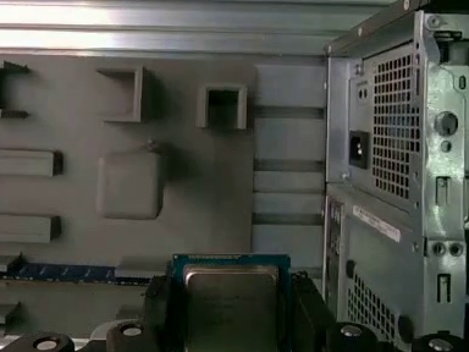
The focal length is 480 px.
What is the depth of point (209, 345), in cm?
14.8
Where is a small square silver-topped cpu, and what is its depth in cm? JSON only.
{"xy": [232, 325], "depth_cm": 14.8}
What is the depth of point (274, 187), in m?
0.36
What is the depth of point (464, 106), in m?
0.19
